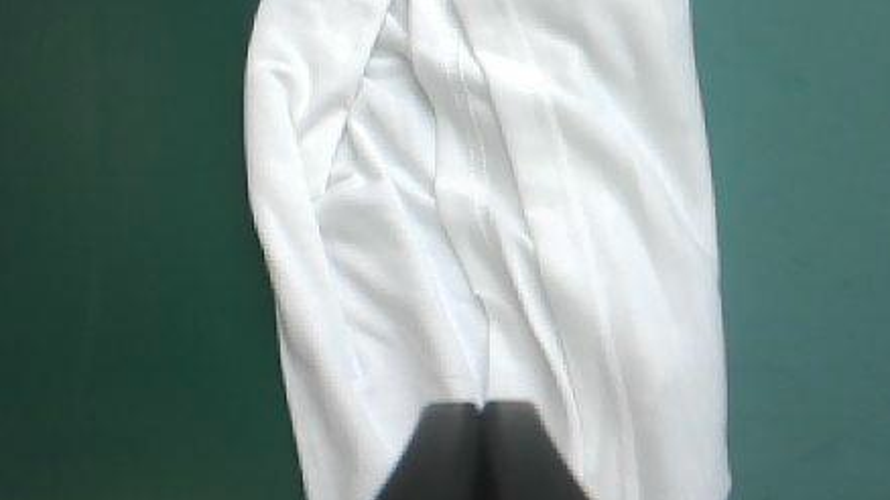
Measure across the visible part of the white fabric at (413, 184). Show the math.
Actual span ≈ 17.7 cm
Edges: (251, 189), (710, 176)
Span in pixels = √((710 - 251)² + (189 - 176)²) = 459 px
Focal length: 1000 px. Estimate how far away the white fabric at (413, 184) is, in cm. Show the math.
Distance = focal length · actual span / span in pixels = 1000 · 17.7 / 459 = 38.6 cm
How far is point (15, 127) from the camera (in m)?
0.421
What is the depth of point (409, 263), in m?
0.378
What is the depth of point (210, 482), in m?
0.368
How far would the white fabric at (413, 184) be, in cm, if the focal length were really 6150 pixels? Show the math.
Distance = focal length · actual span / span in pixels = 6150 · 17.7 / 459 = 237.2 cm
